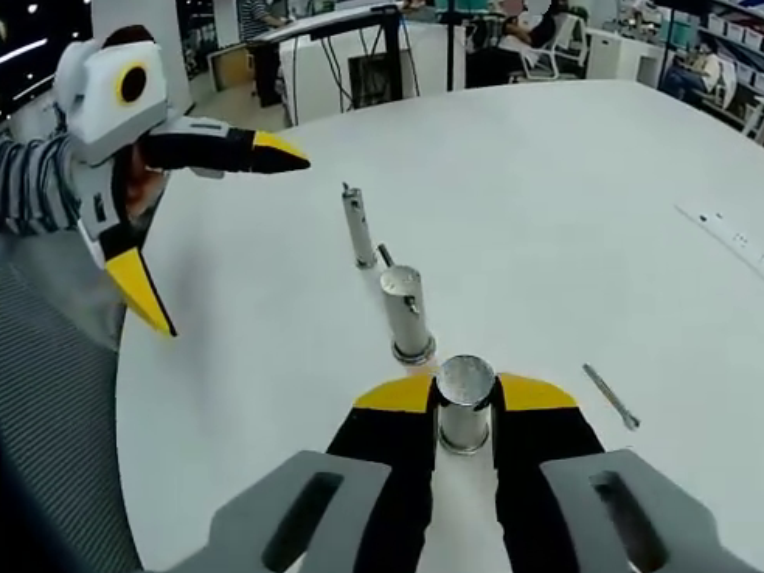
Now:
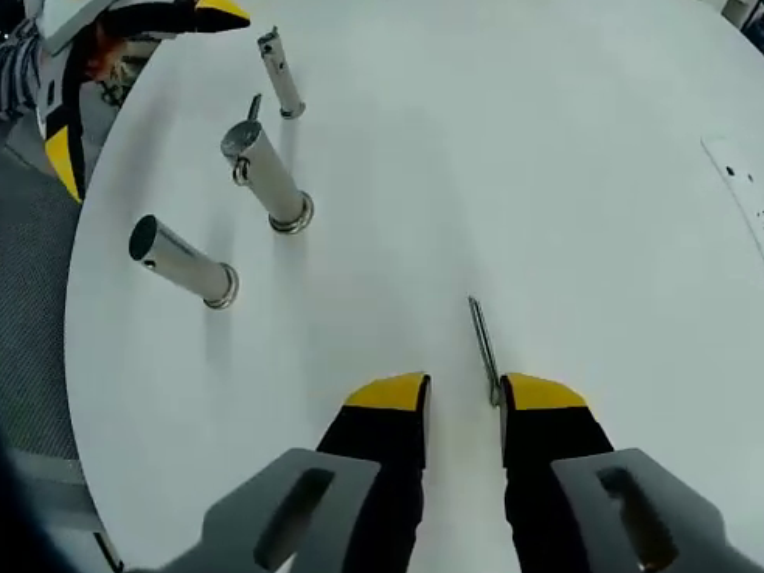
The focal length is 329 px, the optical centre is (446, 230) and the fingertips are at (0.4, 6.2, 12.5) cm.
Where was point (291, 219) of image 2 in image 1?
[419, 351]
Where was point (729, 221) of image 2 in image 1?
[713, 253]
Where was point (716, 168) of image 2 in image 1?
[692, 220]
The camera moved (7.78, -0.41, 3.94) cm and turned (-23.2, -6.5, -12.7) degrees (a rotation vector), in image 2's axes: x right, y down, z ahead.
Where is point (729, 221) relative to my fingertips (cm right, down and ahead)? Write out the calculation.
Same point in image 1: (713, 253)
Lens distortion: too large to triangulate
Depth by eye ≈ 17.9 cm
Right of the camera ≈ 21.2 cm
Down from the camera ≈ -0.7 cm
Offset = (right, down, depth) - fingertips = (21.2, -0.7, 17.9) - (0.4, 6.2, 12.5) = (20.8, -6.9, 5.4) cm
Between the fingers? no
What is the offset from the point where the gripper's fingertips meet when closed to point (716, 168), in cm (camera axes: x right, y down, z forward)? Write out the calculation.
Same point in image 1: (692, 220)
Lens distortion: too large to triangulate
Depth by eye ≈ 20.1 cm
Right of the camera ≈ 22.4 cm
Down from the camera ≈ -5.2 cm
Offset = (right, down, depth) - fingertips = (22.4, -5.2, 20.1) - (0.4, 6.2, 12.5) = (22.0, -11.4, 7.6) cm
Between the fingers? no
